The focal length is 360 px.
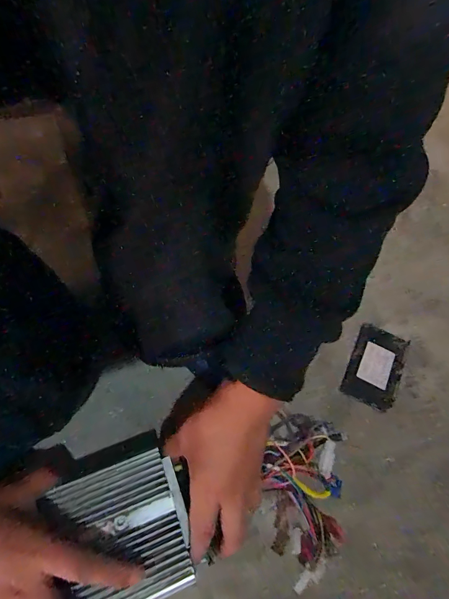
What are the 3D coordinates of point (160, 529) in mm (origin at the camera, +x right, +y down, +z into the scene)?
(-58, 209, 326)

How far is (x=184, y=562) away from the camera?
1.027 ft

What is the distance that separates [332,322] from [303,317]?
0.089 feet

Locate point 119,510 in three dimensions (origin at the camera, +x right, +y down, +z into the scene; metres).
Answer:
(-0.097, 0.194, 0.330)

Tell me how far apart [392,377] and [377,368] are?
0.022 m

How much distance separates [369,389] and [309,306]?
221 mm

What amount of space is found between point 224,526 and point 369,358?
298 millimetres

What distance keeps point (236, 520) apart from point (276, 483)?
2.36 inches

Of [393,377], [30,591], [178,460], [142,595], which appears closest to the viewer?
[30,591]

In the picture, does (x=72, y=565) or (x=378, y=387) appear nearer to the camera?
(x=72, y=565)

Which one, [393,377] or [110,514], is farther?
[393,377]

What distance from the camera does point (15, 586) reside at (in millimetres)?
258

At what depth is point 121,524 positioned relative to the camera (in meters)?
0.324

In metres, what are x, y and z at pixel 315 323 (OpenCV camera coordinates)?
(0.083, 0.022, 0.327)

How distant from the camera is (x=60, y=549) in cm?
28.0

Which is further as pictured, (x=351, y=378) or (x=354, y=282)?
(x=351, y=378)

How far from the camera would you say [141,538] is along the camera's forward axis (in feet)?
1.054

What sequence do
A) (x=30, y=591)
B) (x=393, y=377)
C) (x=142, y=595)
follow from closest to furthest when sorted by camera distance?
(x=30, y=591)
(x=142, y=595)
(x=393, y=377)

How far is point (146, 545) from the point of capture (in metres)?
0.318

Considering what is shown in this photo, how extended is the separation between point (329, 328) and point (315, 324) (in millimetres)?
13

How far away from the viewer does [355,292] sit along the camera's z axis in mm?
306

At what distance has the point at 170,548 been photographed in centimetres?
31.9

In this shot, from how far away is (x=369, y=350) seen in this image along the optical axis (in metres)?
0.506
